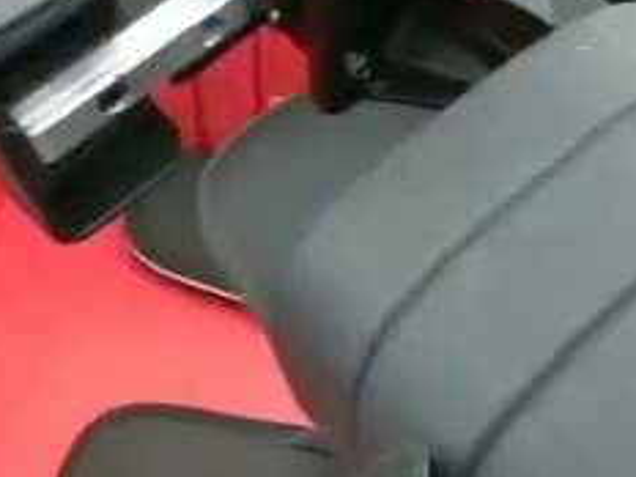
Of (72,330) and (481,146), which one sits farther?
(72,330)

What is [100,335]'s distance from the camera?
1.578 feet

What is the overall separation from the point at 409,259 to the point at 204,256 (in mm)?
375

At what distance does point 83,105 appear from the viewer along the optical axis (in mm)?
150

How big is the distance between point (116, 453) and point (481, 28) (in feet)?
1.049

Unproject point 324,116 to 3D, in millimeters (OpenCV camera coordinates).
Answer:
(2, -25, 190)

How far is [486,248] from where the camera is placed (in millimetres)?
123

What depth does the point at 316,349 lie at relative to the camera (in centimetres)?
13.3

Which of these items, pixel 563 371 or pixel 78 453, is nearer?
pixel 563 371

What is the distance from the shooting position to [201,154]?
1.716ft

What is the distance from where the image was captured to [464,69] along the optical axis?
177 millimetres

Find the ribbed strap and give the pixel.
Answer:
(618, 267)

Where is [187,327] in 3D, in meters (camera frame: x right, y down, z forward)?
(-0.067, 0.048, 0.487)

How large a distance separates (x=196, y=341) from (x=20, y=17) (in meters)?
0.355

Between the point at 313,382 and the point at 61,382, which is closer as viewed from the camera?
the point at 313,382

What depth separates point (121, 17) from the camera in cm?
15.4

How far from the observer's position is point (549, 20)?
6.09 inches

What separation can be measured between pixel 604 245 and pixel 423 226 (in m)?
0.027
